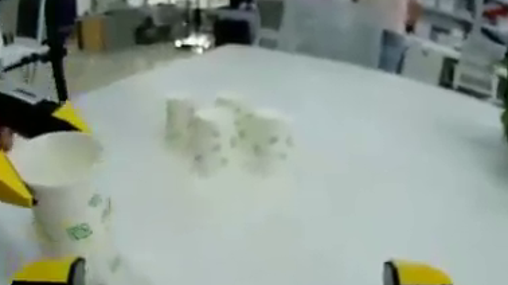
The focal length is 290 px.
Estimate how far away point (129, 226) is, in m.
0.30
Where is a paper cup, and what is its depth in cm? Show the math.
Position in the image: (214, 132)
Edge pixels: (208, 110), (218, 171)
Apparent size = √((218 − 208)² + (171 − 110)²) = 62 px
Actual size ≈ 8.5 cm
Distance from the camera = focal length × actual size ÷ apparent size = 290 × 8.5 ÷ 62 = 39.8 cm
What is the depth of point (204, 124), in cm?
36.1
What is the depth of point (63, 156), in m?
0.17
